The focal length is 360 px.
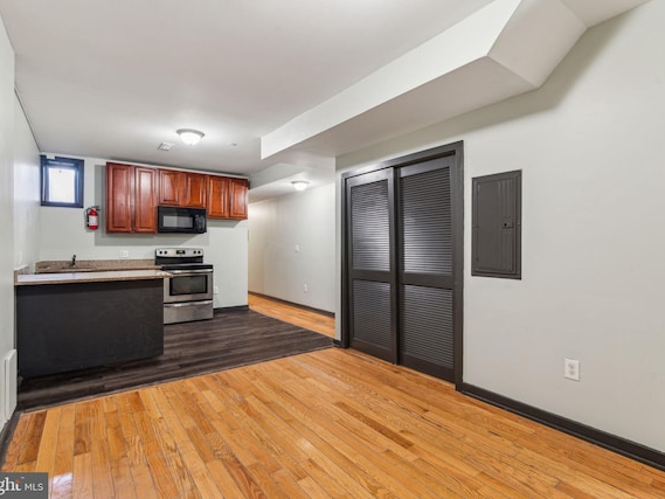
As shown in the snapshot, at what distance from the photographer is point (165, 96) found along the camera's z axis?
3143 mm

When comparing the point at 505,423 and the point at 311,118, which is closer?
the point at 505,423

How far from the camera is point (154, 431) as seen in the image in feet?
7.43

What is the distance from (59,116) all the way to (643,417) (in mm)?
5234

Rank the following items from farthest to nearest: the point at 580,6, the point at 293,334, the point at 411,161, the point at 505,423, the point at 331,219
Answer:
the point at 331,219
the point at 293,334
the point at 411,161
the point at 505,423
the point at 580,6

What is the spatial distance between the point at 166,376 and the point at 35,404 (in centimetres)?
89

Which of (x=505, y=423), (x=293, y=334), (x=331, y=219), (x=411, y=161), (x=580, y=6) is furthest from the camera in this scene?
(x=331, y=219)

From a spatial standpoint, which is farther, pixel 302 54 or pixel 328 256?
pixel 328 256

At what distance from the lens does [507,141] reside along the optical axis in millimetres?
2505

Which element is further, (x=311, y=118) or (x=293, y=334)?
(x=293, y=334)

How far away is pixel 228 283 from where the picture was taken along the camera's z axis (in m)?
6.34

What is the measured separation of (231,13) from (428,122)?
1.69 meters

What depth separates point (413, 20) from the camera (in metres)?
2.08

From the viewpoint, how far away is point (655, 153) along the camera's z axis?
6.05 feet

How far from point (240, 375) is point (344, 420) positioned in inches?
48.3

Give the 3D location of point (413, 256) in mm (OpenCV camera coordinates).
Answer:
(763, 65, 3345)

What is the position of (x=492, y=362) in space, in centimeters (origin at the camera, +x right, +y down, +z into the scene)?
(119, 84, 261)

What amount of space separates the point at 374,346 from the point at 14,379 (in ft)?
9.45

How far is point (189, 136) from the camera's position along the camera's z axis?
157 inches

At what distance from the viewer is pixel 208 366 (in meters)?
3.48

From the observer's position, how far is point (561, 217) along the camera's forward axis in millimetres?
2225

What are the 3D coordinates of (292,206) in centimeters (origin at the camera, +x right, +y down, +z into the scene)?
(-76, -84, 693)

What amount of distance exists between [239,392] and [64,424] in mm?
1109
